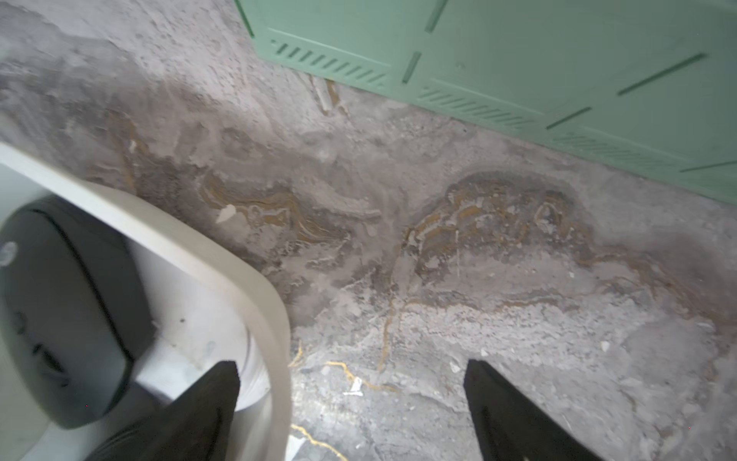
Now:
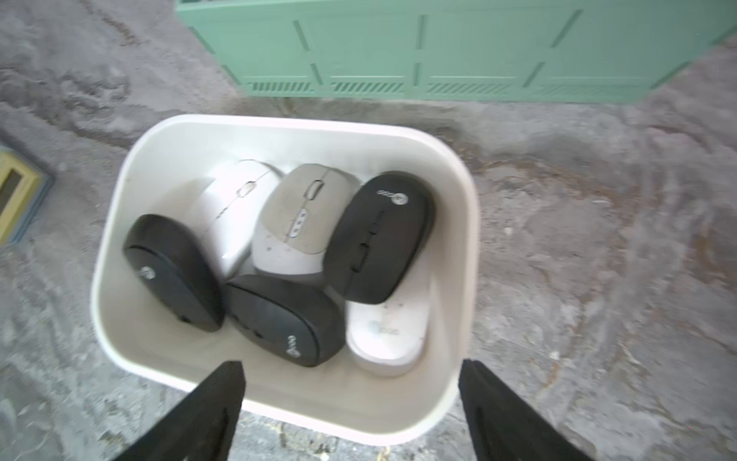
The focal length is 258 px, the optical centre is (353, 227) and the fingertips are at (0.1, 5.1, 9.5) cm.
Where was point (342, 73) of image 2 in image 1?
[453, 81]
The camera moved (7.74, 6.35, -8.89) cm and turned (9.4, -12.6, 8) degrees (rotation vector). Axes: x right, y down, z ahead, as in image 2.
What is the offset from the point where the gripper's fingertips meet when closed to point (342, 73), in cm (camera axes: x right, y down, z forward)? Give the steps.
In image 1: (453, 81)
Lens distortion: small
With the camera's turn undone = (453, 81) rotated by (-9.4, 12.6, -8) degrees = (493, 104)
Disparity in x = 493 − 342 = 151 px
Pixels from centre = 493 − 353 = 140 px
Depth = (focal length × move right − pixels from centre × move ahead) / disparity = (258 × 7.74 − 140 × (-8.89)) / 151 = (1996.92 − (-1244.6)) / 151 = 3241.52 / 151 = 21.5 cm
Right of the camera ≈ -0.9 cm
Down from the camera ≈ -11.9 cm
From the fingertips = (right, down, depth) − fingertips = (-0.9, -11.9, 21.5) − (0.1, 5.1, 9.5) = (-1.0, -17.0, 12.0) cm
Is that point where the fingertips would close? no
